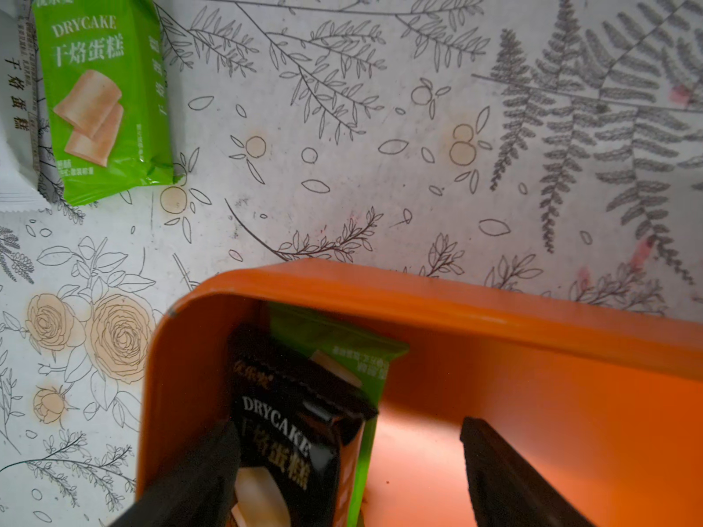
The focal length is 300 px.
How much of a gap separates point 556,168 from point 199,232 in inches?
5.43

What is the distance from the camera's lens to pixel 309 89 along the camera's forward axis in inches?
4.47

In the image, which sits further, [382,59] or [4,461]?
[4,461]

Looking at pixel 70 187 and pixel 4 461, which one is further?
pixel 4 461

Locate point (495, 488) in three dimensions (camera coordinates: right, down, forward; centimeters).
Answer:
(3.6, 5.3, 7.5)

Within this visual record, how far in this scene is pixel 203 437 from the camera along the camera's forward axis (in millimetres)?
88

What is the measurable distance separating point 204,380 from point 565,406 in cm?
12.1

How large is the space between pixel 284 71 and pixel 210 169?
47mm

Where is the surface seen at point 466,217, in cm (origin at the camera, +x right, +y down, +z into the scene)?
(4.2, -1.6, 10.9)

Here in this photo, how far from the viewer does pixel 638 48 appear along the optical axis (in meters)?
0.097

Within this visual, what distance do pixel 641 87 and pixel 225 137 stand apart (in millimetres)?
147

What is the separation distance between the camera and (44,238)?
0.448ft

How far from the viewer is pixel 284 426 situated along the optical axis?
0.283 ft

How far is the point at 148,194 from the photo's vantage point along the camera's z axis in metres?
0.127

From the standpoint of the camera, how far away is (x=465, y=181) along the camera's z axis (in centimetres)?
10.8

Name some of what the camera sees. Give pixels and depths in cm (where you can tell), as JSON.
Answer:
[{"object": "green packet", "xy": [342, 351]}, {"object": "black wrapped cookie packet", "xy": [283, 410], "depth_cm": 8.7}]

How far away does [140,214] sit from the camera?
0.128 m

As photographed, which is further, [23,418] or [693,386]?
[23,418]
